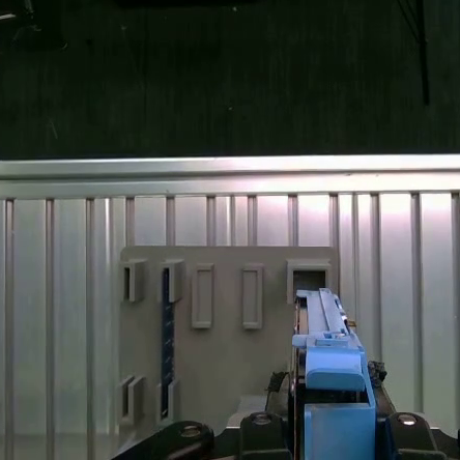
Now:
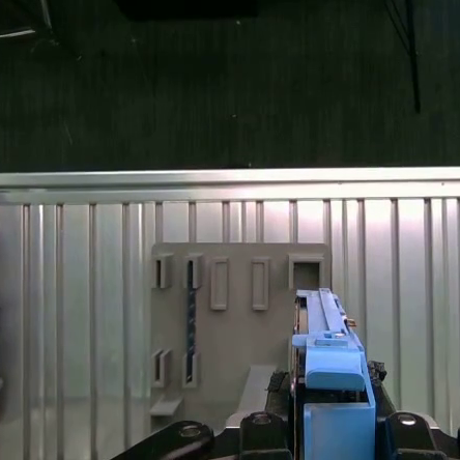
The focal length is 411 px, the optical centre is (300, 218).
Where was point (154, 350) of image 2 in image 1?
[123, 378]
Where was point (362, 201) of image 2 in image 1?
[376, 195]
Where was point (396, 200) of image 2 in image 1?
[417, 194]
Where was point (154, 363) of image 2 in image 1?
[122, 394]
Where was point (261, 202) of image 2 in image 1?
[254, 197]
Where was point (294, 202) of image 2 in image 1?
[294, 197]
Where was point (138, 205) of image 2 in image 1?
[105, 201]
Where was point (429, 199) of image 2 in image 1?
[457, 193]
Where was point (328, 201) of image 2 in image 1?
[336, 195]
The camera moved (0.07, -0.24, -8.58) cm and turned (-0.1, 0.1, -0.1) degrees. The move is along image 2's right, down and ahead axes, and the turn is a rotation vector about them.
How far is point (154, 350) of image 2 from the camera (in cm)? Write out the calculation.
Same point in image 1: (123, 378)
Lens distortion: small
With the camera's turn undone = (123, 378) rotated by (0.1, -0.1, 0.1) degrees = (122, 377)
Shift in x = 122 - 154 = -32 px
Pixels from centre = 122 - 300 = -178 px
Depth = (focal length * move right - pixels from centre * move ahead) / shift = (411 * 0.07 - (-178) * (-8.58)) / (-32) = (28.77 - 1527.24) / (-32) = -1498.47 / (-32) = 46.8 cm
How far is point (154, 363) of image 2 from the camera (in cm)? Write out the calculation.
Same point in image 1: (122, 394)
Lens distortion: small
With the camera's turn undone = (122, 394) rotated by (0.1, -0.1, 0.1) degrees = (121, 393)
Shift in x = 121 - 154 = -33 px
Pixels from centre = 121 - 300 = -179 px
Depth = (focal length * move right - pixels from centre * move ahead) / shift = (411 * 0.07 - (-179) * (-8.58)) / (-33) = (28.77 - 1535.82) / (-33) = -1507.05 / (-33) = 45.7 cm
